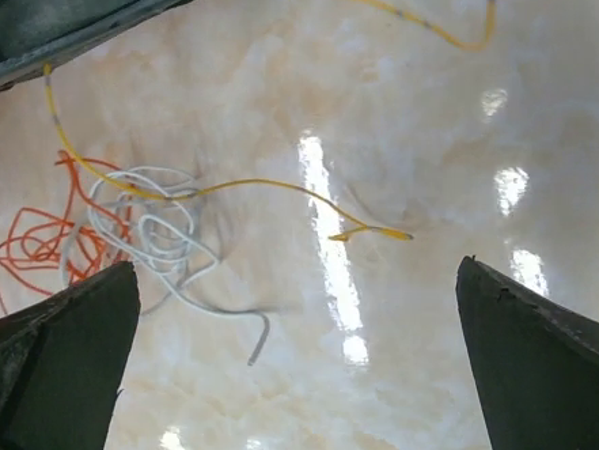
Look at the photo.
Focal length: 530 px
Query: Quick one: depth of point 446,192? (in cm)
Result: 20.6cm.
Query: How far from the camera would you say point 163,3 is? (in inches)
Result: 6.0in.
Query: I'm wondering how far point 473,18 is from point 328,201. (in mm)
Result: 95mm.
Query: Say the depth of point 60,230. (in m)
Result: 0.347m.
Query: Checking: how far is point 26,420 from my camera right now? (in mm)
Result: 90mm.
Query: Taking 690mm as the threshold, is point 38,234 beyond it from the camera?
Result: No.
